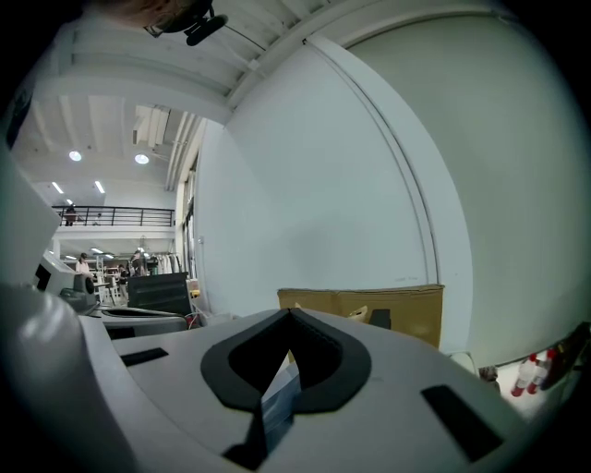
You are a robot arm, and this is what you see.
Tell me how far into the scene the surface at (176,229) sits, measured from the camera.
Roughly 381 cm
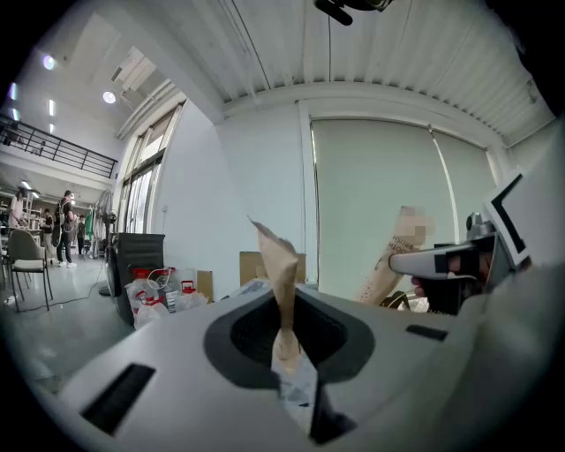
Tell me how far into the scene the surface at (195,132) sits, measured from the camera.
Roughly 154 cm
